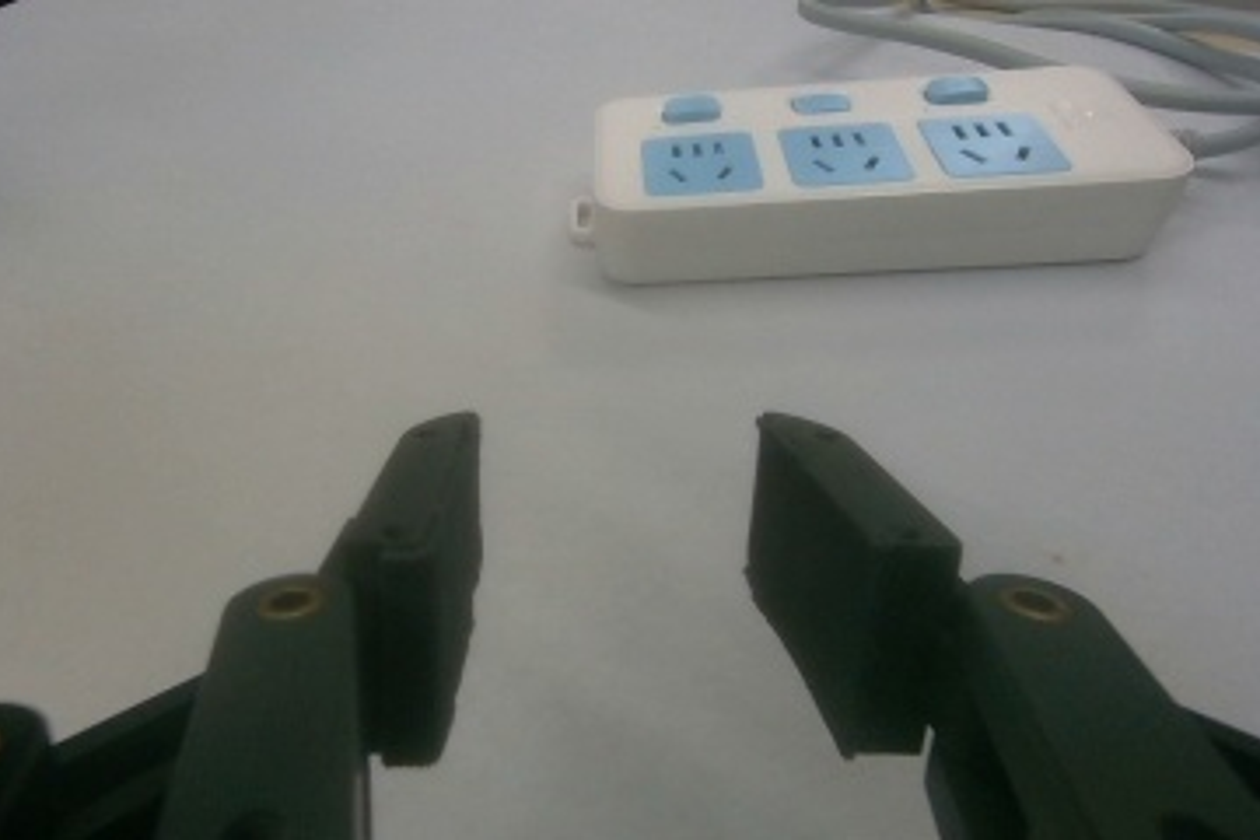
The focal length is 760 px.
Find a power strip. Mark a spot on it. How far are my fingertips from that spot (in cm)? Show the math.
Where the fingertips would meet: at (611, 478), depth ≈ 11.2 cm
Power strip: at (880, 176), depth ≈ 21.5 cm
Ahead = object depth − fingertip depth = 21.5 − 11.2 = 10.3 cm
Right of the fingertips ≈ 8.5 cm
Down from the fingertips ≈ -7.8 cm
Total distance = √(ahead² + right² + down²) = √(10.3² + 8.5² + (-7.8)²) = 15.5 cm
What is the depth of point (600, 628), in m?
0.164
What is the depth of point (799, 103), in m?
0.248
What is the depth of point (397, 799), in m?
0.144
